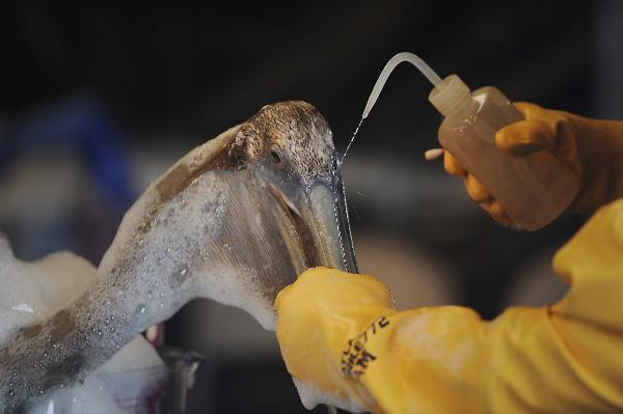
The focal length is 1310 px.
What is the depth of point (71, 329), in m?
1.11
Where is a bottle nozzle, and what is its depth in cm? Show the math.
Position in the image: (390, 69)
Edges: (361, 116), (424, 61)
Size in pixels = √((424 − 361)² + (116 − 61)²) = 84 px
Actual size ≈ 6.9 cm
Distance = focal length × actual size / size in pixels = 1310 × 6.9 / 84 = 107.6 cm
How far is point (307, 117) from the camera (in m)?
1.04
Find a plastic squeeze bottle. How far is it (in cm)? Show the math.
Position in the image: (480, 153)
Edges: (397, 55), (563, 211)
Size in pixels = √((563 − 397)² + (211 − 55)²) = 228 px
Actual size ≈ 20.0 cm
Distance = focal length × actual size / size in pixels = 1310 × 20.0 / 228 = 114.9 cm
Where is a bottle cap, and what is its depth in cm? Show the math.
Position in the image: (450, 94)
Edges: (431, 103), (468, 88)
Size in pixels = √((468 − 431)² + (103 − 88)²) = 40 px
Actual size ≈ 3.2 cm
Distance = focal length × actual size / size in pixels = 1310 × 3.2 / 40 = 104.8 cm
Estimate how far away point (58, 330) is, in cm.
111.5
